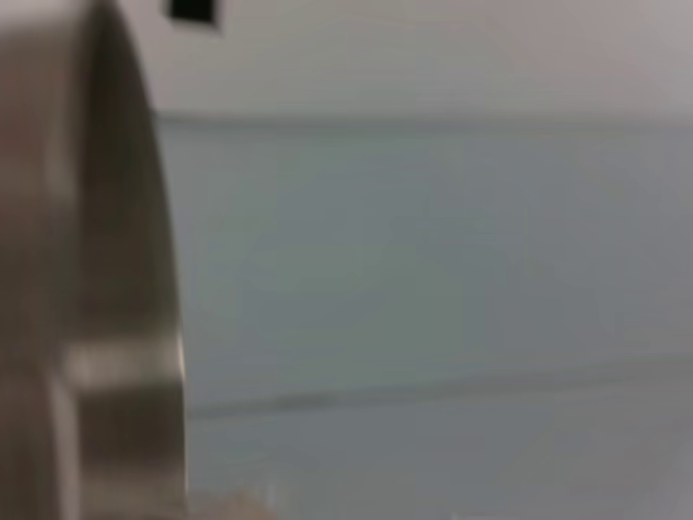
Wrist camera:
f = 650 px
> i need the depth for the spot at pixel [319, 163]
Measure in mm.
836mm
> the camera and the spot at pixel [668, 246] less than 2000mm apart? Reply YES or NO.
YES
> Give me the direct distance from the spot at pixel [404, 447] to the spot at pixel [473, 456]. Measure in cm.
6.1cm
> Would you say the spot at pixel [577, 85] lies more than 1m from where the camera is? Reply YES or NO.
NO
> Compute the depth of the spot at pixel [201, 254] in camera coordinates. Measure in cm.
70.8cm
